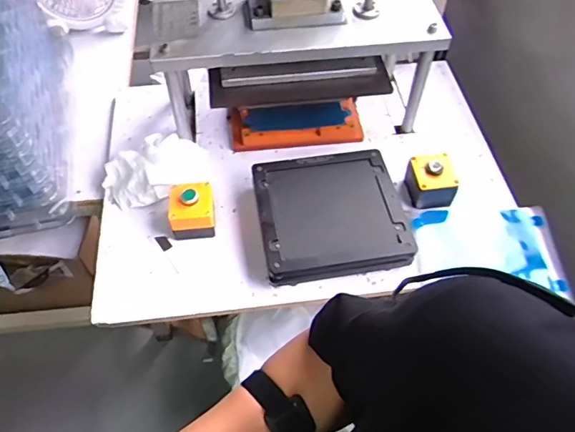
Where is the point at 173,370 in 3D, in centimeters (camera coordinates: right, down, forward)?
(-31.8, 43.1, 139.7)

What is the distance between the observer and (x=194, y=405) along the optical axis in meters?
1.381

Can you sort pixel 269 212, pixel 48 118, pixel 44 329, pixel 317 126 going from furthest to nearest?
pixel 44 329 → pixel 317 126 → pixel 48 118 → pixel 269 212

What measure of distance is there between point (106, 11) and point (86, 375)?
95.4 centimetres

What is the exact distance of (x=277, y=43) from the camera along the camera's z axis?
2.790 feet

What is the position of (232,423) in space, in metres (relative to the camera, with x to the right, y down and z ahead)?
(-0.044, 0.166, 0.401)

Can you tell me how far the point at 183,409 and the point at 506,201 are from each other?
100.2 centimetres

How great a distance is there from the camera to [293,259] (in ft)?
2.525

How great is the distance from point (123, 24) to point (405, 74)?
2.196ft

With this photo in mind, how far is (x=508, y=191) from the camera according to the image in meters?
0.949

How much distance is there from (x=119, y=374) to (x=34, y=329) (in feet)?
0.850

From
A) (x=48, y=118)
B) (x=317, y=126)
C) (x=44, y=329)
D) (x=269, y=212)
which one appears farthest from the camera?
(x=44, y=329)

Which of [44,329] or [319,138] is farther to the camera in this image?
[44,329]

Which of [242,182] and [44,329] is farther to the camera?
[44,329]

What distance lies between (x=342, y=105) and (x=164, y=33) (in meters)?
0.373

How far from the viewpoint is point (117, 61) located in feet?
3.801

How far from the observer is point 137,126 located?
101.0 cm

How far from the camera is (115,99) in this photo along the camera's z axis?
1.050m

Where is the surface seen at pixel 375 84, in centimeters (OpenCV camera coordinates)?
(15.9, -23.8, 91.1)

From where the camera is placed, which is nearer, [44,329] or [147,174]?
[147,174]

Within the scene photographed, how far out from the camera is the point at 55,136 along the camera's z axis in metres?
0.937

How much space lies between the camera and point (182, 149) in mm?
947

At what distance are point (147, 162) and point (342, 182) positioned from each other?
1.142 ft
